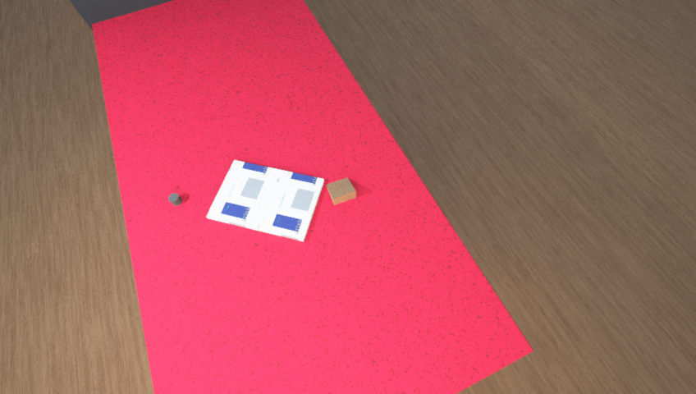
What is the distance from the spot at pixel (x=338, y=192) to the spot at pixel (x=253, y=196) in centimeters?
19.1 cm
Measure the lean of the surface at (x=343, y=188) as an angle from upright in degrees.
62°
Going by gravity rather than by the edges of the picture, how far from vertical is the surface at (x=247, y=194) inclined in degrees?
90°
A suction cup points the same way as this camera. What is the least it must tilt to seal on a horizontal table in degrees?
28°
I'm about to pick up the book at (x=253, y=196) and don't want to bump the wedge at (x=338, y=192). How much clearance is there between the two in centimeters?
0.6 cm
